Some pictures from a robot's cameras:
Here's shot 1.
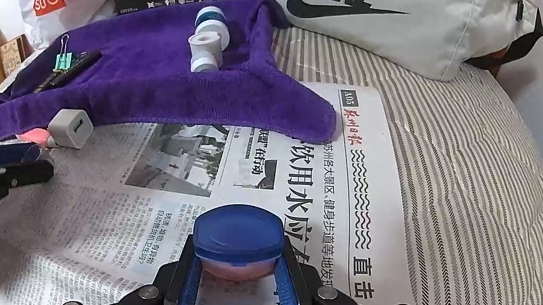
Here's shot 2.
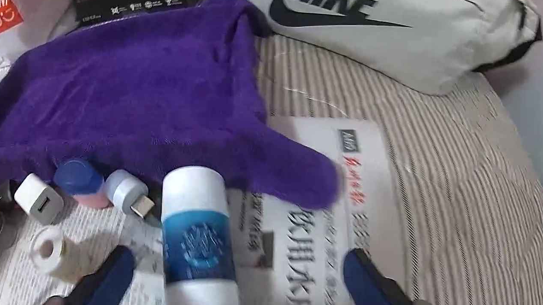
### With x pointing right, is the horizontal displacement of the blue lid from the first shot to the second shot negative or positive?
negative

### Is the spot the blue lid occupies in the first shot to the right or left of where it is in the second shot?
right

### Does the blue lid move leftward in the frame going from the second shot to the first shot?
no

